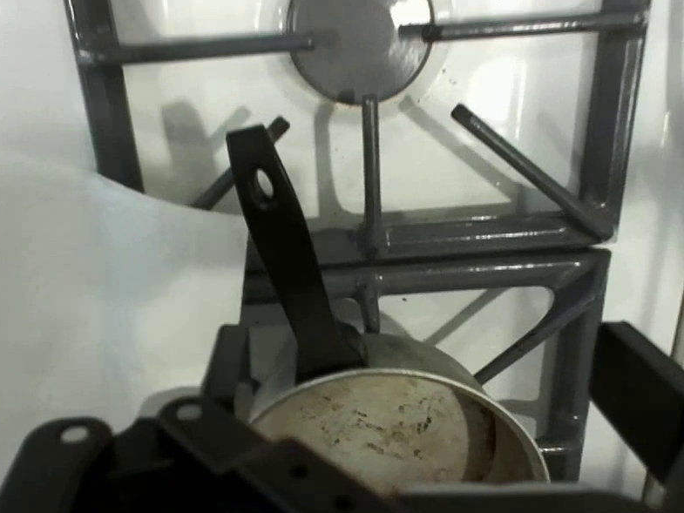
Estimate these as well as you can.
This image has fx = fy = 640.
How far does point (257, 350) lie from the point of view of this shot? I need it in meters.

Approx. 0.363 meters.

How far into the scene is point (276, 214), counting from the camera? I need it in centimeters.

Approx. 24.8 centimeters.

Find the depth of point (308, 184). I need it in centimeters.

Approx. 35.3 centimeters.

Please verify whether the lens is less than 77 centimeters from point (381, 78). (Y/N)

Y.

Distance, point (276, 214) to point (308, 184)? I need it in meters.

Approx. 0.108 meters.

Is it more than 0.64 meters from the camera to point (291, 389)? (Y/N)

N.

